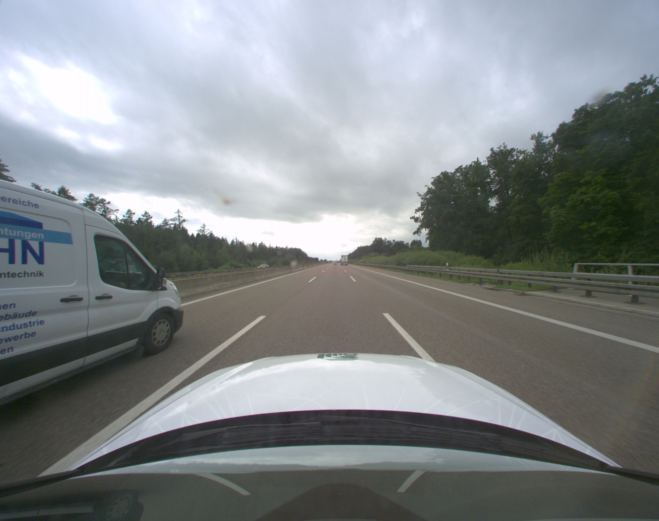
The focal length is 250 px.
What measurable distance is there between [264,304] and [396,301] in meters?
4.92

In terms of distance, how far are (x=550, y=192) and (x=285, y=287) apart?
3637 cm

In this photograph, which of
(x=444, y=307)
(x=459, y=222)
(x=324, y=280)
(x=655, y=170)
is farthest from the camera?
(x=459, y=222)

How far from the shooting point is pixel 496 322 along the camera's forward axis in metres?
5.95

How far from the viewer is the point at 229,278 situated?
629 inches

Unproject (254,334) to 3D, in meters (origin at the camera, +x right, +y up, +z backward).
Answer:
(-1.62, -1.57, -5.32)

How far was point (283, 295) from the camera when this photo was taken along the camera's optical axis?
449 inches

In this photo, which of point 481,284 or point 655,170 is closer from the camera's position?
point 481,284

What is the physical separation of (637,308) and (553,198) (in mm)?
32177

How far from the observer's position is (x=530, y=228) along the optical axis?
3751cm

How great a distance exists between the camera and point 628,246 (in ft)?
79.7

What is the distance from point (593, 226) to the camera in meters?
25.6

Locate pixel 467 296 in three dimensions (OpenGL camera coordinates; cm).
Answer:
(567, -146, -1012)

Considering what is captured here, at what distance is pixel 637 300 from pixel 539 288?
3394 millimetres

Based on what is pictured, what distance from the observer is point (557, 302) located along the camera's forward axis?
27.6 feet

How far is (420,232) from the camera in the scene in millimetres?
71867

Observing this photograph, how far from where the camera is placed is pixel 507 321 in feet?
19.8

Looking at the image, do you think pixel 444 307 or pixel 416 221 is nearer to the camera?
pixel 444 307

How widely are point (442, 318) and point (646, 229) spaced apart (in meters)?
33.2

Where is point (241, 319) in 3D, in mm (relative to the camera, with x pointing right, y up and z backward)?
(-2405, -1588, -6747)

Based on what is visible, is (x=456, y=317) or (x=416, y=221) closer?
(x=456, y=317)

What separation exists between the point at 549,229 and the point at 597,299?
36.4m

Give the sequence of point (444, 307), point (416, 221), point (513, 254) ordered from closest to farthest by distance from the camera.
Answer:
1. point (444, 307)
2. point (513, 254)
3. point (416, 221)
